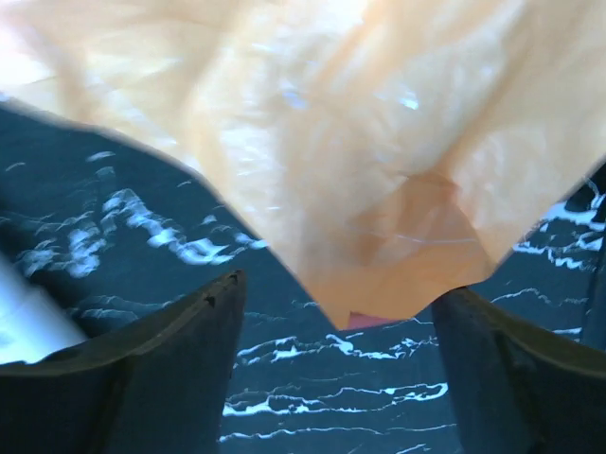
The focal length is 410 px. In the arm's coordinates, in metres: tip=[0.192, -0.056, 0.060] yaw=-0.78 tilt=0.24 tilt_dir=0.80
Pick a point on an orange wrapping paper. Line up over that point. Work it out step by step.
Orange wrapping paper: pixel (387, 123)
Going straight down, the gripper lands at: (337, 210)
Gap right in the picture ≈ 0.021 m
Gap up in the picture ≈ 0.040 m
Picture right, in the arm's axes = (cos(yaw), sin(yaw)) = (cos(-0.78), sin(-0.78)) = (0.711, -0.703)
Picture up, in the arm's axes = (-sin(yaw), cos(yaw)) = (0.703, 0.711)
Move = gap right × picture right + gap up × picture up = 0.021 × (0.711, -0.703) + 0.040 × (0.703, 0.711) = (0.043, 0.014) m
Target = tip + move = (0.192, -0.056) + (0.043, 0.014) = (0.235, -0.042) m
Distance to move = √(0.043² + 0.014²) = 0.045 m
Lined up already (within 0.02 m)? 0.045 ≥ 0.02, so no
